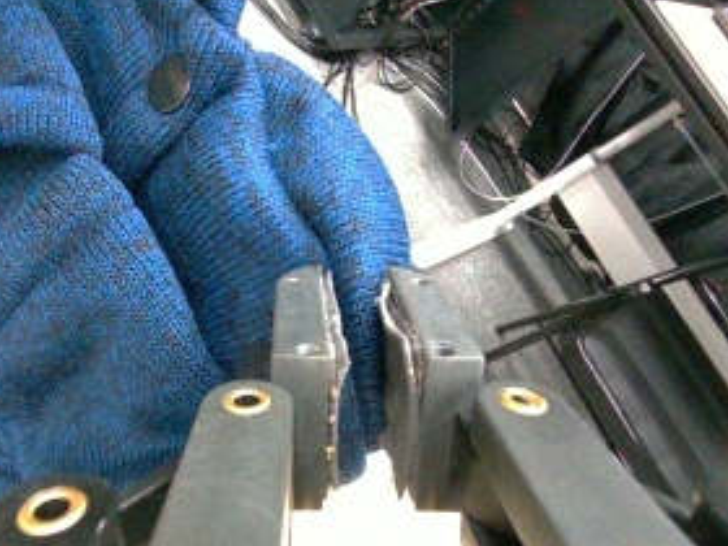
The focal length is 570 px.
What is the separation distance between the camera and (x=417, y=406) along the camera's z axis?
0.08 m

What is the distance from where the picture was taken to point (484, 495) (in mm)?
73

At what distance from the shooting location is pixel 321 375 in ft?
0.24

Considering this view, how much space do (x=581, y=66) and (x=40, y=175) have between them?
196.4 cm

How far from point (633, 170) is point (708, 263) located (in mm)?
1055

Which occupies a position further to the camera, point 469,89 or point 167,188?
point 469,89

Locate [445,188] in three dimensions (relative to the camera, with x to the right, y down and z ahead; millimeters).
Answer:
(245, -258, 1769)

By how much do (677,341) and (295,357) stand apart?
1.26 meters

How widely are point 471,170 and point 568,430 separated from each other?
1893mm

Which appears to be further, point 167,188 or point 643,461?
point 643,461

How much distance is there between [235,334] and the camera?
0.314 feet

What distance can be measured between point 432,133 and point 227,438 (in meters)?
1.87

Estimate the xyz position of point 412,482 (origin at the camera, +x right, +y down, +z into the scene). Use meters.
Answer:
(0.007, 0.030, 0.081)

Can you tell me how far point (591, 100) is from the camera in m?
1.81

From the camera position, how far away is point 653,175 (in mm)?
1834

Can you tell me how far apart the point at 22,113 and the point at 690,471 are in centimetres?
114.4

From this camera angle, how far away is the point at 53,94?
0.09m

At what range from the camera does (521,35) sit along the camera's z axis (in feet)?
5.37

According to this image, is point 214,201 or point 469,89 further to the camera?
point 469,89

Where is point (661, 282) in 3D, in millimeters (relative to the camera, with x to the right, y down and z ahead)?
(484, 15, 981)

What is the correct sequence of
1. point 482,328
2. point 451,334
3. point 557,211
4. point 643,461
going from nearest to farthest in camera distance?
point 451,334 < point 643,461 < point 482,328 < point 557,211

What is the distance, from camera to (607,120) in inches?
70.88

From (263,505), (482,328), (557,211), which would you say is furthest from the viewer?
(557,211)
